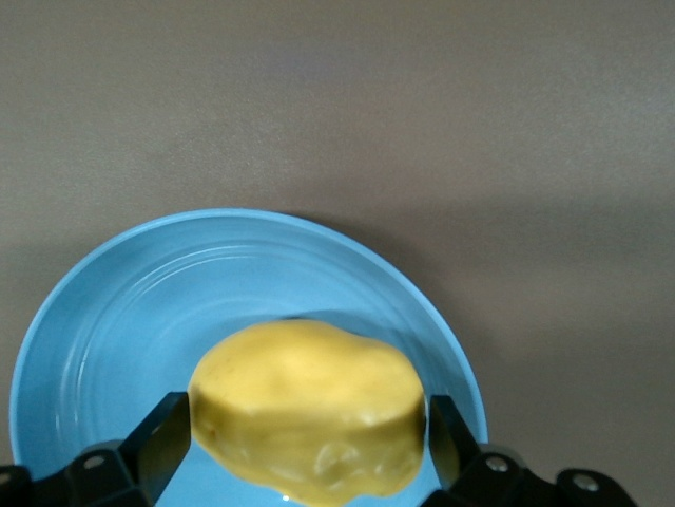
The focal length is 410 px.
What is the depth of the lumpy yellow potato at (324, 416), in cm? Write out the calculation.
Actual size ~ 8.7 cm
Opposite edges: (194, 374), (421, 448)
Size in the image = sqrt((421 - 194)**2 + (448 - 374)**2) = 239 px
Depth = focal length * actual size / size in the image = 410 * 8.7 / 239 = 14.9 cm
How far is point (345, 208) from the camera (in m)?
0.17
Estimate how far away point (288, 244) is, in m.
0.16
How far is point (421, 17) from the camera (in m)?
0.16
